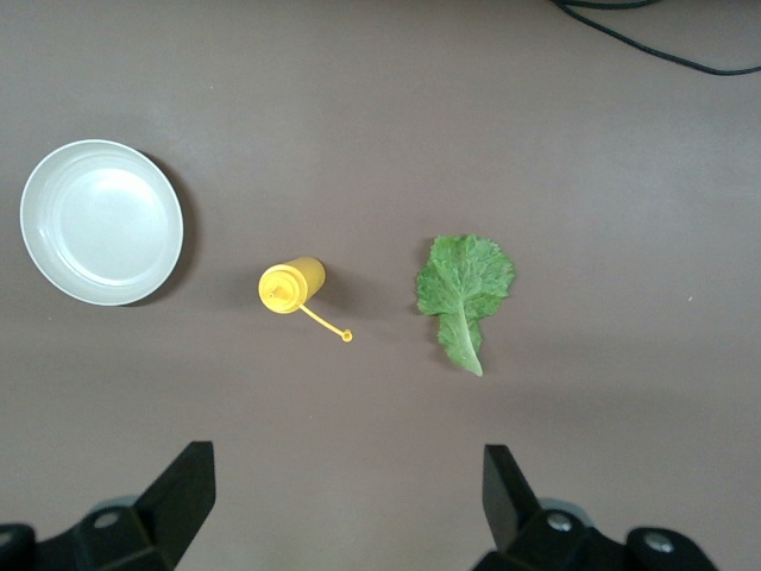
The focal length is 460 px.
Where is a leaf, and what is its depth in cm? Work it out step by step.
Position in the image: (466, 276)
Edge pixels: (443, 345), (479, 237)
Size in pixels = sqrt((479 - 443)^2 + (345 - 237)^2) = 114 px
Real size ≈ 14.1 cm
Distance from the camera = focal length * real size / size in pixels = 460 * 14.1 / 114 = 56.9 cm
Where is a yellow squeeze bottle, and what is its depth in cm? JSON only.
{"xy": [291, 282], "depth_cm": 43.3}
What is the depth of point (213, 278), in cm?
58.6
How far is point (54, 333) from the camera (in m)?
0.599
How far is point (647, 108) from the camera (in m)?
0.549
